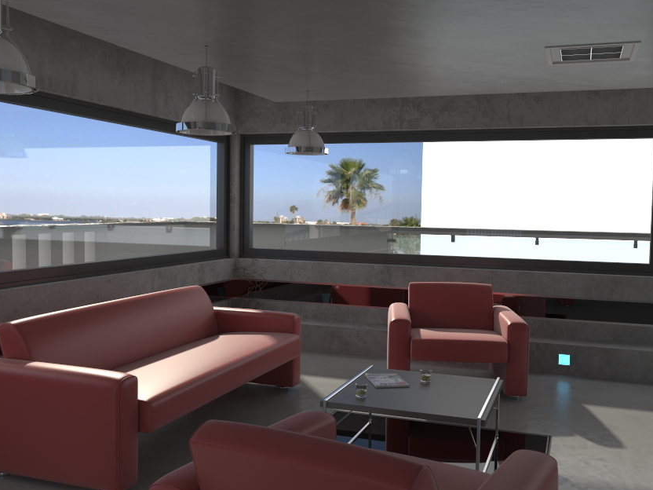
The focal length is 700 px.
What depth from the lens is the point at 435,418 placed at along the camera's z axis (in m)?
4.00

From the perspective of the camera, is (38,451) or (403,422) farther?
(403,422)

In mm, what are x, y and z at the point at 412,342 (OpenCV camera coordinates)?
(722, 820, 5833)

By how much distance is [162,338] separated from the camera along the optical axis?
5400 mm

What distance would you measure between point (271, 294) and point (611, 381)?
3.83m

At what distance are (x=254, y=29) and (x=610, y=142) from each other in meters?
4.47

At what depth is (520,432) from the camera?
5021mm

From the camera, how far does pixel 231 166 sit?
8.37m

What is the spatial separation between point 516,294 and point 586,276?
0.72 metres

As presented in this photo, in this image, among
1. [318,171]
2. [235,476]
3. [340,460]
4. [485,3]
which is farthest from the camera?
[318,171]

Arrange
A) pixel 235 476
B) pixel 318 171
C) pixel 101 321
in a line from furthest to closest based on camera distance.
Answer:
pixel 318 171, pixel 101 321, pixel 235 476

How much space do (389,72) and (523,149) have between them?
8.59 feet

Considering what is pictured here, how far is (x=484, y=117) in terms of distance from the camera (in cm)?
733

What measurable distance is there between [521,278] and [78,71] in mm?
4704

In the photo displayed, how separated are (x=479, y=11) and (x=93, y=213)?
3.92m

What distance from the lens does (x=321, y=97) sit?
6.64 meters

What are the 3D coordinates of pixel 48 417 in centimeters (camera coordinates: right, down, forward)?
(-154, 96, 387)

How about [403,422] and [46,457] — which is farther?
[403,422]

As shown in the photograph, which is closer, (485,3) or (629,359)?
(485,3)

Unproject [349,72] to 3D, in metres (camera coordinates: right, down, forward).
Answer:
(0.18, -1.33, 5.38)

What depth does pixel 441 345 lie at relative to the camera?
5.79 metres

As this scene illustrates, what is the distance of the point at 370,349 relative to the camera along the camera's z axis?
24.5ft

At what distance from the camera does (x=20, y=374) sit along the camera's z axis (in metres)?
3.93
